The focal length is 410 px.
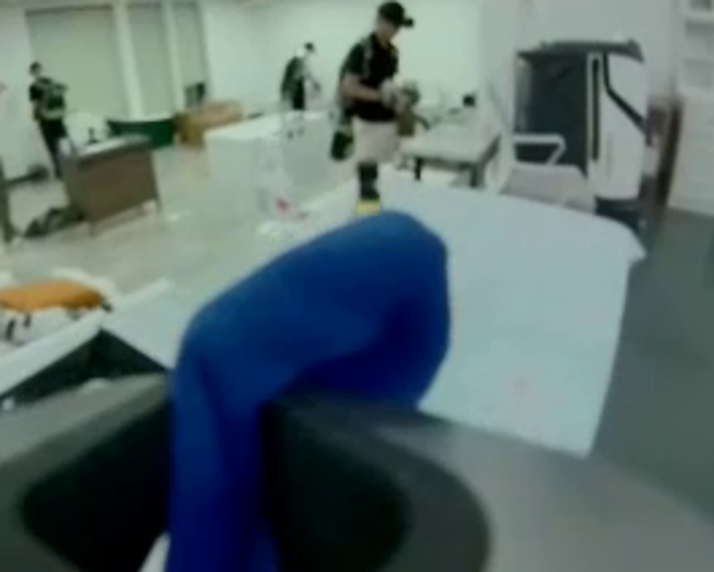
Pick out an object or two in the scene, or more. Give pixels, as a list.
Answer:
- cloth (273, 384)

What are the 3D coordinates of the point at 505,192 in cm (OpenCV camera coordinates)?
(66.4, -38.3, 180.9)

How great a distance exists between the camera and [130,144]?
297.6 cm

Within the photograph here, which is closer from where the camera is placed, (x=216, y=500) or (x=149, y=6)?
(x=216, y=500)

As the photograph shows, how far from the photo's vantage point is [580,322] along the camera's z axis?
56.5cm

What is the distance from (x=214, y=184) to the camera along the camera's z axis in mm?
4232

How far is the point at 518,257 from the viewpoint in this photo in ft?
2.34

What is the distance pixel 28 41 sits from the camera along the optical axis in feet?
11.85

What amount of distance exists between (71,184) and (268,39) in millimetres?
4298

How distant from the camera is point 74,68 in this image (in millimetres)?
4209

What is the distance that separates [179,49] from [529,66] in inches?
191.25

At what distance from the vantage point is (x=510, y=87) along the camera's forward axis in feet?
8.31

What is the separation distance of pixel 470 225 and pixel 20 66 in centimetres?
617.3

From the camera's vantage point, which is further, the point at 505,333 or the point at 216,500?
the point at 505,333

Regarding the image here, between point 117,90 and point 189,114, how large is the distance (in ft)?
4.33

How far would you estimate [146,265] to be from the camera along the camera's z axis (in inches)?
105.65

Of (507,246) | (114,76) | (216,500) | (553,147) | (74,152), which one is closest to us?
(216,500)

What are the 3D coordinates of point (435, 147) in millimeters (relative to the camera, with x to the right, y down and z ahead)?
(473, -769, 2298)
